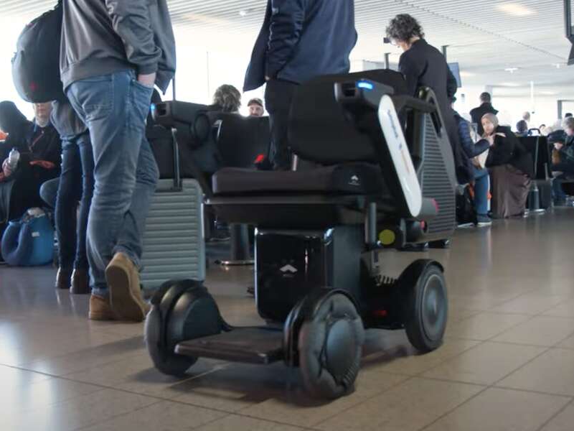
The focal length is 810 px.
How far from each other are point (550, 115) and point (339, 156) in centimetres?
3632

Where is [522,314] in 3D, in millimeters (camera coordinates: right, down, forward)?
(817, 343, 2875)

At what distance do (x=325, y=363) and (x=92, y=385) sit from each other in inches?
23.5

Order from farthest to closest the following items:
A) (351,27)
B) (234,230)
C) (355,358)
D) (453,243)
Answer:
(453,243), (234,230), (351,27), (355,358)

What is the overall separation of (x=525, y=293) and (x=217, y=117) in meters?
1.68

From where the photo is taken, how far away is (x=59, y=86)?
317 cm

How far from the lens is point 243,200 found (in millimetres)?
2130

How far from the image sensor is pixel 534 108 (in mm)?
34615

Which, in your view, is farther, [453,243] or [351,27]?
[453,243]

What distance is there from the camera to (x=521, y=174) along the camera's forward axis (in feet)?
29.1

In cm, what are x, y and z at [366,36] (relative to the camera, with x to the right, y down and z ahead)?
(157, -356, 1628)

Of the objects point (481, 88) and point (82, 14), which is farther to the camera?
point (481, 88)

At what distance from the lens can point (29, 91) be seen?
310 cm

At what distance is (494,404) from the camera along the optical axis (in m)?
1.74

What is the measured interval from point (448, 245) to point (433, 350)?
346 cm

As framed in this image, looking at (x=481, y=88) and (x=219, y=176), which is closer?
(x=219, y=176)

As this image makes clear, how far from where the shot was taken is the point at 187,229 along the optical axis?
12.0 ft

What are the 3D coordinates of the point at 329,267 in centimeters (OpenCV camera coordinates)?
(11, 14, 212)

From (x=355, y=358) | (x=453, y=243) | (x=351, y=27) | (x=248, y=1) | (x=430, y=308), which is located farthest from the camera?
(x=248, y=1)

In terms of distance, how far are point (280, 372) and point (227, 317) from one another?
0.84 metres

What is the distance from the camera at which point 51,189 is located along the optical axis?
4835 millimetres

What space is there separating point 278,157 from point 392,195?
1.04m

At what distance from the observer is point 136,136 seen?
2.80m
